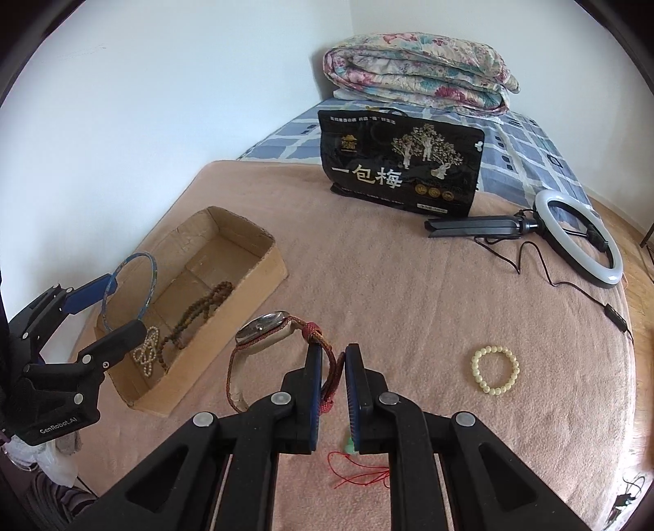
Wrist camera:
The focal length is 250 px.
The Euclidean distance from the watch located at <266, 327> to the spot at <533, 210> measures fifty centimetres.
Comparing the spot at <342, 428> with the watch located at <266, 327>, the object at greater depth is the spot at <342, 428>.
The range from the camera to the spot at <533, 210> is thirty-four centimetres.
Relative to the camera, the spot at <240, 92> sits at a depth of fifty-one centimetres.
